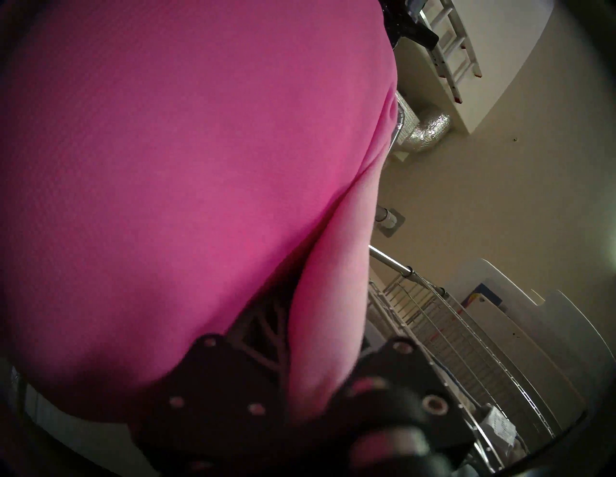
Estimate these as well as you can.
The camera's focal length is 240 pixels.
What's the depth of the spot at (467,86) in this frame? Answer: 1.92 metres
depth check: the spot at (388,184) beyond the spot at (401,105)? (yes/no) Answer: yes
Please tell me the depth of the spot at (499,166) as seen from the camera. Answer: 1.91 metres
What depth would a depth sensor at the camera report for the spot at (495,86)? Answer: 1.97 metres
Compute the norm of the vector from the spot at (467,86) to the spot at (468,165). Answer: 0.77 metres
